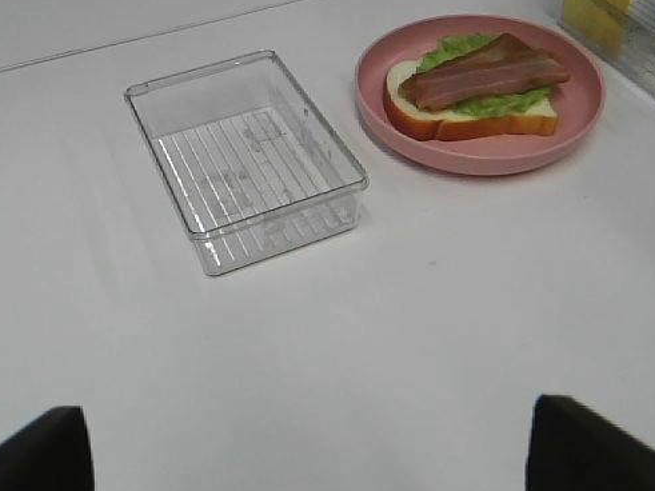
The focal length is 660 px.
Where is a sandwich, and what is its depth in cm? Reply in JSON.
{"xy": [484, 83], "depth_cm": 54.8}
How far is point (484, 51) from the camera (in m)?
0.579
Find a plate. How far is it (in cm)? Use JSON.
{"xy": [579, 96], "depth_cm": 56.4}
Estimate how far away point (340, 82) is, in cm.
62.2
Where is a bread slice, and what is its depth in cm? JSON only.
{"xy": [424, 126], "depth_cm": 54.5}
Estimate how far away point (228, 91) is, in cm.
57.5
